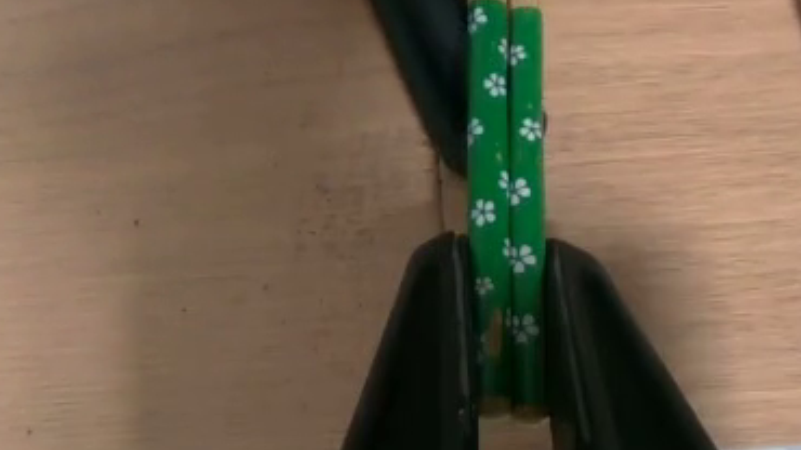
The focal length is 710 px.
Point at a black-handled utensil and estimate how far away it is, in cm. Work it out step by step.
Location: (390, 1)
Edges: (383, 37), (464, 0)
Size in the image = √((464 - 383)² + (37 - 0)²) = 89 px
Actual size ≈ 1.7 cm
Distance = focal length · actual size / size in the image = 710 · 1.7 / 89 = 13.6 cm
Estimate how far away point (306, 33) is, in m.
0.138
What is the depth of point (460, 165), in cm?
13.2
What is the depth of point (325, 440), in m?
0.125
